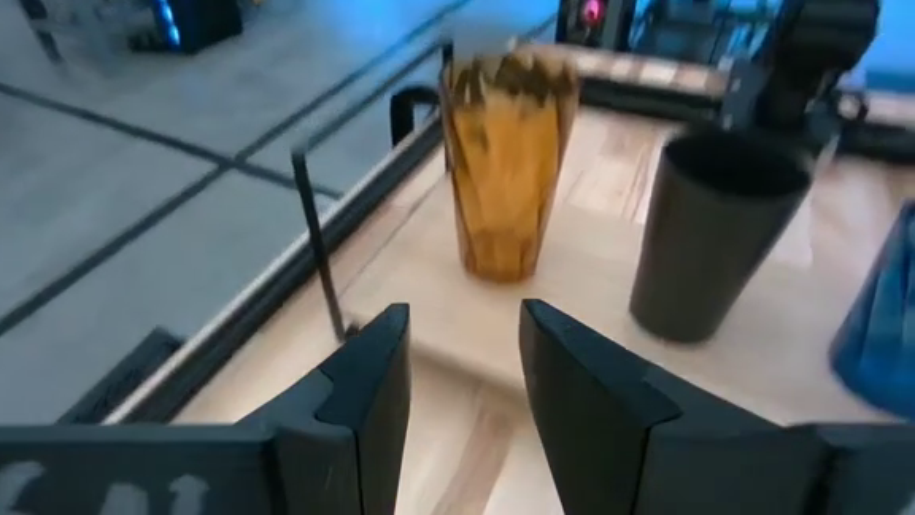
### Suppose the frame were flipped horizontally; would the black cup then be leftward of the amber tumbler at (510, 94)?
yes

### If the arm on the image's left takes whichever of the two is further left, which does it take, the black cup or the amber tumbler?
the amber tumbler

### If the picture loses rows of pixels from its bottom, does the amber tumbler outlast the black cup?
yes

### Picture a shutter sliding down over the image from the top. Which gets covered first: the black cup or the amber tumbler?
the amber tumbler

